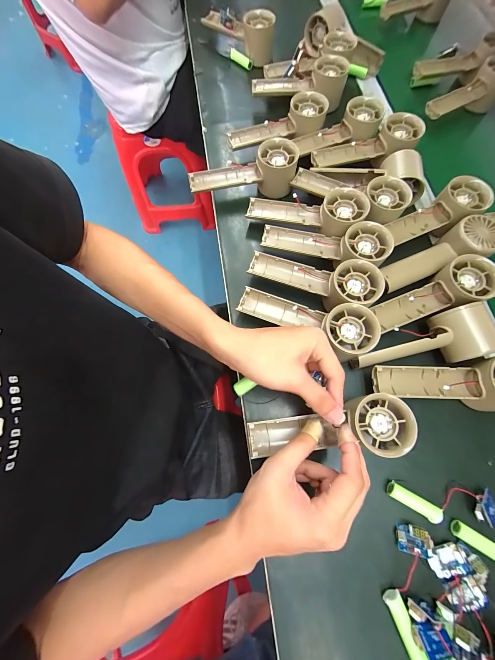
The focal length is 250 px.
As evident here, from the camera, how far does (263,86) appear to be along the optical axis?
1.468 feet

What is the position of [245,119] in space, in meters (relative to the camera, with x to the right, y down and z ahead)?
(-0.003, -0.387, 0.466)

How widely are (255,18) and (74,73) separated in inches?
90.62

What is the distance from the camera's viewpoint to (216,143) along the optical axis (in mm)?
443

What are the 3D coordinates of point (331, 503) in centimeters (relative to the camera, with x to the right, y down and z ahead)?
(6.2, 12.9, 18.9)

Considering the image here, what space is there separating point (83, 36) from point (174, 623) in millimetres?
1395

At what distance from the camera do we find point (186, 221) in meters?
1.34

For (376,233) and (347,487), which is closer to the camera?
(347,487)

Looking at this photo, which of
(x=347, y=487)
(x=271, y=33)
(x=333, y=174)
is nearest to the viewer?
(x=347, y=487)

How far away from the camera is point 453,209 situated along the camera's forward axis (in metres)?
0.33

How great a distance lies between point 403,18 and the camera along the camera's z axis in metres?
0.56

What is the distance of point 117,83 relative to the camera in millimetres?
700

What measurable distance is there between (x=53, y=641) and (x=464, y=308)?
50.7cm

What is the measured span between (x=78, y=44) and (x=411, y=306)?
3.258ft

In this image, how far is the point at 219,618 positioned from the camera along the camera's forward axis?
1.879 ft

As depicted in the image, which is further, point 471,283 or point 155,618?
point 471,283

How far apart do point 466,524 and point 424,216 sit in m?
0.36

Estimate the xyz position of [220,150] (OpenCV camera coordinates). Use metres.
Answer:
(-0.047, -0.312, 0.441)

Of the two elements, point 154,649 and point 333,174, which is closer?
point 333,174

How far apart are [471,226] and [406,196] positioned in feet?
0.28

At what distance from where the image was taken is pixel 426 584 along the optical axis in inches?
9.57

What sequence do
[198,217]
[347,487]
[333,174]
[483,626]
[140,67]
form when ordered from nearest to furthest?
1. [347,487]
2. [483,626]
3. [333,174]
4. [140,67]
5. [198,217]

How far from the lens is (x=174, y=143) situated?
2.885 feet
